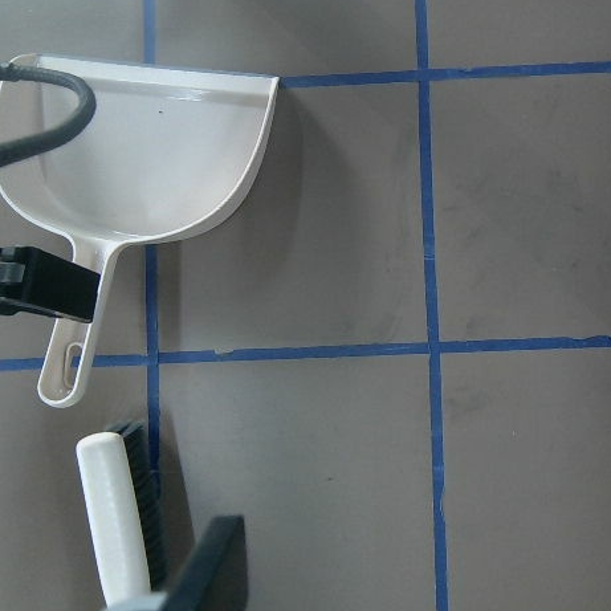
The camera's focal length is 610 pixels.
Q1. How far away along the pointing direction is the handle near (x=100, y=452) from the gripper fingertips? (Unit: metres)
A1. 0.311 metres.

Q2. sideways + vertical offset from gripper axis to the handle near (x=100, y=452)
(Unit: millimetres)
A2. Move the gripper 234 millimetres left and 87 millimetres down.

